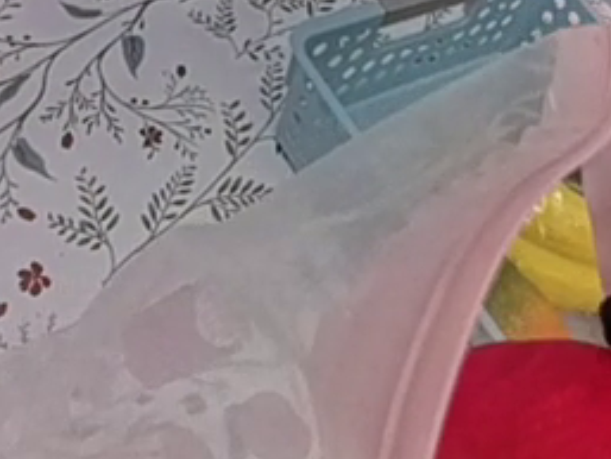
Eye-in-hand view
Q: From the surface at x=32, y=32, how far is the surface at x=291, y=129? Answer in cm.
A: Measured point to point, the surface at x=32, y=32 and the surface at x=291, y=129 are 17.0 centimeters apart.
Q: Now find how far the surface at x=450, y=322 is from the surface at x=605, y=70. Answer in cm.
A: The real-world distance between the surface at x=605, y=70 and the surface at x=450, y=322 is approximately 6.4 centimeters.
Q: From the camera's point of view, which is nearer: the surface at x=547, y=393 or the surface at x=310, y=117?
A: In this photo, of the surface at x=547, y=393 and the surface at x=310, y=117, the one closer to the camera is the surface at x=547, y=393.
Q: Length of the straight line joining the surface at x=48, y=151 and the surface at x=310, y=117? Answer in cm.
A: Taking depth into account, the surface at x=48, y=151 and the surface at x=310, y=117 are 14.4 centimeters apart.
Q: How far does the camera sit from the surface at x=48, y=151? Answer in cm.
A: From where the picture was taken, the surface at x=48, y=151 is about 42.7 centimeters away.
Q: The surface at x=291, y=129 is how far from the camera? Answer in cm.
A: The surface at x=291, y=129 sits 44.1 centimeters from the camera.
